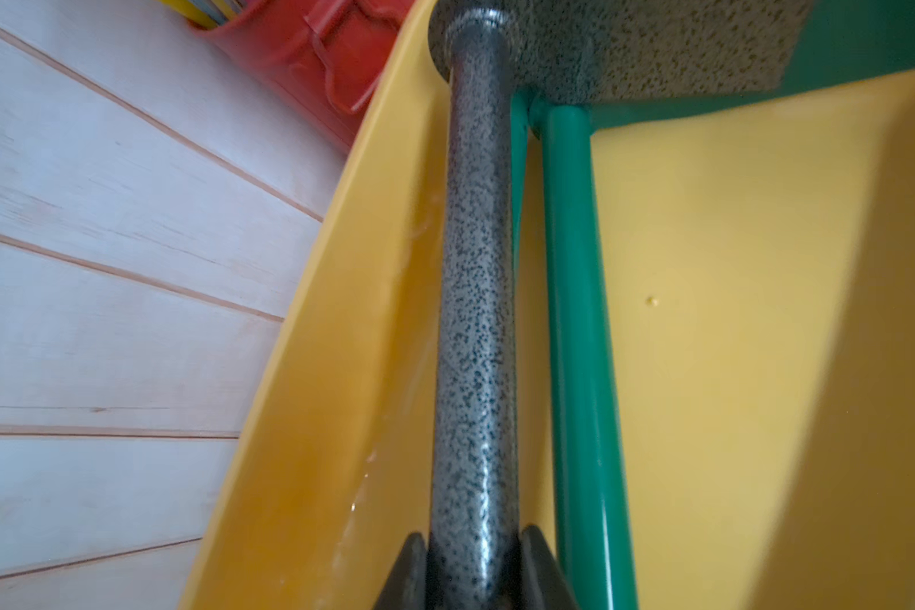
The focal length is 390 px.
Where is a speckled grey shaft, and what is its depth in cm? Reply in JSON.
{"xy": [472, 578], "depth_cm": 7.7}
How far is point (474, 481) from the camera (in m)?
0.087
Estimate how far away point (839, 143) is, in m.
0.137
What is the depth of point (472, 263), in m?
0.106
